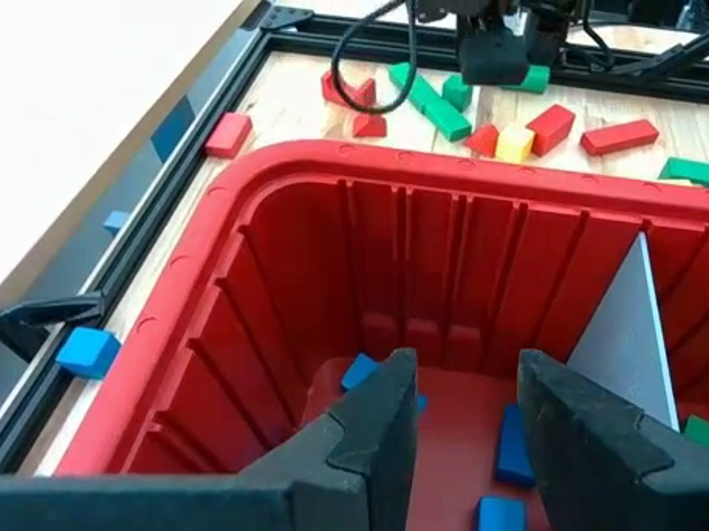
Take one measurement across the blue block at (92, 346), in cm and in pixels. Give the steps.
Physical size ≈ 3.7 cm
Edges: (76, 373), (103, 330)
Size in the image = √((103 − 76)² + (373 − 330)²) = 51 px
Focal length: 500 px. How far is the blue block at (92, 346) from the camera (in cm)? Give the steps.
Depth = focal length × physical size ÷ size in the image = 500 × 3.7 ÷ 51 = 36.3 cm
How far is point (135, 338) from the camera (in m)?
0.20
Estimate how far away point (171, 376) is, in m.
0.20
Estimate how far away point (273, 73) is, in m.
0.65
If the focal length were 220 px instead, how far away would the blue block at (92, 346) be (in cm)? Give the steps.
Depth = focal length × physical size ÷ size in the image = 220 × 3.7 ÷ 51 = 16.0 cm
